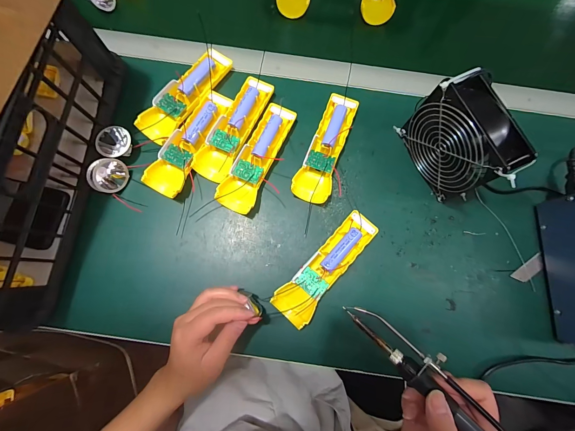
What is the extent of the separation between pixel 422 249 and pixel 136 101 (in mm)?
467

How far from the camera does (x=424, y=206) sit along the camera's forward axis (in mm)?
387

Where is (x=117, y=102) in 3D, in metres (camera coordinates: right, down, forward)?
(-0.249, -0.166, 0.403)

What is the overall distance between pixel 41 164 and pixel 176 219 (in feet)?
0.506

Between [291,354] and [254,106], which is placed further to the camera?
[254,106]

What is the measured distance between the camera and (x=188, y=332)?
0.880 feet

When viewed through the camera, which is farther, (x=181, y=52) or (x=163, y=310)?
(x=181, y=52)

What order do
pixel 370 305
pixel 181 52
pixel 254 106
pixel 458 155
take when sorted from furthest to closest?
pixel 181 52 → pixel 254 106 → pixel 370 305 → pixel 458 155

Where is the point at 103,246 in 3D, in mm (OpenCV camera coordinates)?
(-246, 41, 368)

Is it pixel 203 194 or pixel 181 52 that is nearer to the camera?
pixel 203 194

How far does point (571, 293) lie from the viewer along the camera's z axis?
33.0cm

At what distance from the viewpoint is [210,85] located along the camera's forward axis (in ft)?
1.311

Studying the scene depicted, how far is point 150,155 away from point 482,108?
42.7 centimetres

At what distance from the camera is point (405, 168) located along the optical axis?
1.316ft

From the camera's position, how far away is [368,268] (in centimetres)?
36.8

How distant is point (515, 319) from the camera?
0.362 metres

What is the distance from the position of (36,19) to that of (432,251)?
1.670 feet

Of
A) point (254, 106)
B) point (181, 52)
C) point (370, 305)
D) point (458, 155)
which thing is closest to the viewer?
point (458, 155)

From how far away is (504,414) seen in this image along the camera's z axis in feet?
2.846

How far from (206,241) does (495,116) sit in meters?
0.373

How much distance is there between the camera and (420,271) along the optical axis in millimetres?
371

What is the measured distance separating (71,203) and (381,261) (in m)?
0.422

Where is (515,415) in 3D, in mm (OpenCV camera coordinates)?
(700, 614, 843)
